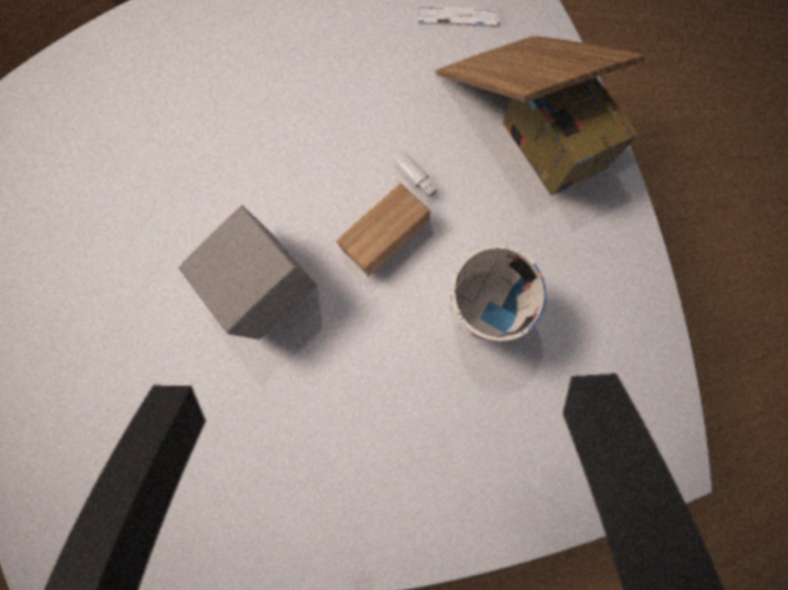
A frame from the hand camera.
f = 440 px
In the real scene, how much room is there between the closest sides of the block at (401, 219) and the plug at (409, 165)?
1 cm
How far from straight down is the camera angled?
10°
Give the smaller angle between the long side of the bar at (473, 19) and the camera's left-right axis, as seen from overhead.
0°
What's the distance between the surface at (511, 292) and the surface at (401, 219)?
10 cm
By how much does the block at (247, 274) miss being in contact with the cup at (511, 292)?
9 cm
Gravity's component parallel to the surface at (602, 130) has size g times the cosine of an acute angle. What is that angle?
90°
